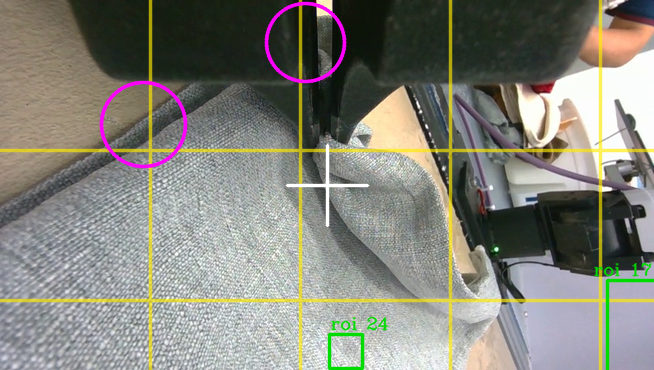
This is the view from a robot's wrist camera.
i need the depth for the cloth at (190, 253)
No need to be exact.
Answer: Looks like 9 cm.
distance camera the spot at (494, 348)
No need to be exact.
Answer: 40 cm from the camera.
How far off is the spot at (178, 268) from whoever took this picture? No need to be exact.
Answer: It's 9 cm away.
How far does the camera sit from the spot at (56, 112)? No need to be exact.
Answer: 8 cm, roughly.
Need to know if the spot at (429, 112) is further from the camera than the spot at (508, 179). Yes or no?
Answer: No
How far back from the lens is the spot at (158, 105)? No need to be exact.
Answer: Around 10 cm.
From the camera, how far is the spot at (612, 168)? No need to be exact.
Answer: Its depth is about 109 cm.
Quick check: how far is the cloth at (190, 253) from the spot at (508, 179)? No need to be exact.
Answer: 84 cm
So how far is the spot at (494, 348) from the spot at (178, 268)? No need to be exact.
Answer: About 44 cm, straight-line.
